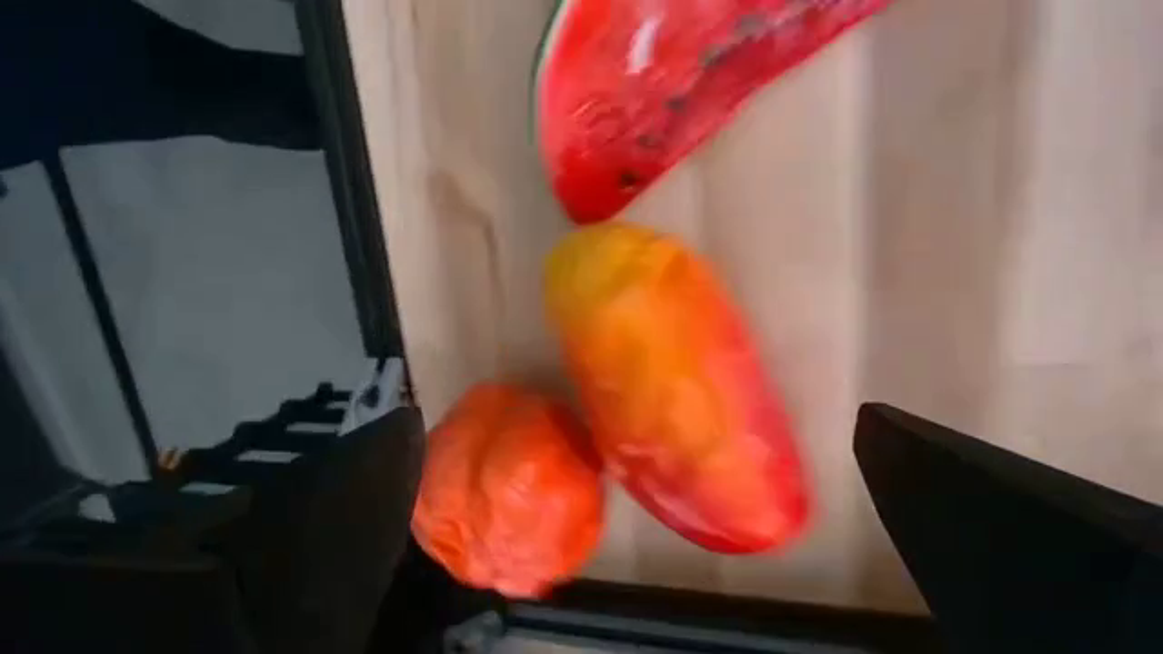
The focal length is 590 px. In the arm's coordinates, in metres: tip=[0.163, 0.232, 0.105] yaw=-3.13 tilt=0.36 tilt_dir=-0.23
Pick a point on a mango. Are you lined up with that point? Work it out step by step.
Mango: pixel (678, 386)
Going straight down, the gripper lands at: (708, 334)
Offset right in the picture ~ -0.006 m
Offset up in the picture ~ -0.014 m
Picture right, in the arm's axes = (cos(yaw), sin(yaw)) = (cos(-3.13), sin(-3.13)) = (-1.000, -0.012)
Picture up, in the arm's axes = (-sin(yaw), cos(yaw)) = (0.012, -1.000)
Move = offset right * picture right + offset up * picture up = -0.006 * (-1.000, -0.012) + (-0.014) * (0.012, -1.000) = (0.006, 0.014) m
New position = tip + move = (0.163, 0.232) + (0.006, 0.014) = (0.169, 0.246) m
Distance to move = sqrt(0.006**2 + 0.014**2) = 0.015 m
Lined up (within 0.02 m)? 0.015 < 0.02, so yes
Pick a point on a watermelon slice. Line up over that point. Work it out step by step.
Watermelon slice: pixel (684, 82)
Going straight down, the gripper lands at: (708, 334)
Offset right in the picture ~ -0.016 m
Offset up in the picture ~ 0.071 m
Picture right, in the arm's axes = (cos(yaw), sin(yaw)) = (cos(-3.13), sin(-3.13)) = (-1.000, -0.012)
Picture up, in the arm's axes = (-sin(yaw), cos(yaw)) = (0.012, -1.000)
Move = offset right * picture right + offset up * picture up = -0.016 * (-1.000, -0.012) + 0.071 * (0.012, -1.000) = (0.017, -0.071) m
New position = tip + move = (0.163, 0.232) + (0.017, -0.071) = (0.180, 0.161) m
Distance to move = sqrt(0.017**2 + (-0.071)**2) = 0.073 m
Already lined up (within 0.02 m)? 0.073 >= 0.02, so no
